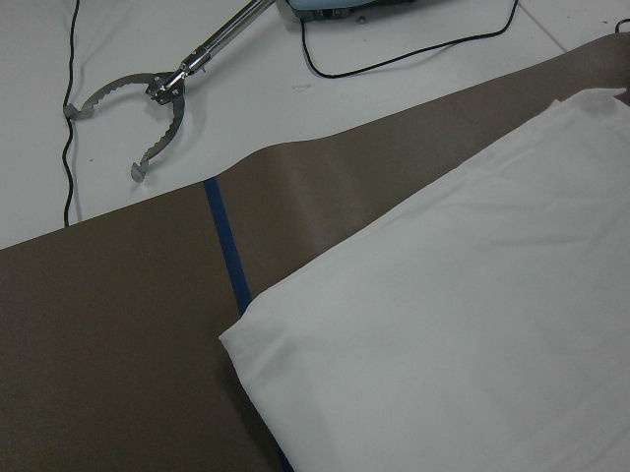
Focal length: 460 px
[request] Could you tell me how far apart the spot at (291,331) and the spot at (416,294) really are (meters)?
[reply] They're about 0.081 meters apart.
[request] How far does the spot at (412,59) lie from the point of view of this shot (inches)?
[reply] The depth is 21.0 inches.
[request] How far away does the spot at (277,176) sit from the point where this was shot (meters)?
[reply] It's about 0.343 meters away.
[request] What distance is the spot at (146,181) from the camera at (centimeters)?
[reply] The depth is 48.8 centimeters.
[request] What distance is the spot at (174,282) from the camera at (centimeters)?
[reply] The camera is 30.9 centimeters from the spot at (174,282).
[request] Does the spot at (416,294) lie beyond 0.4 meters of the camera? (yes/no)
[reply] no
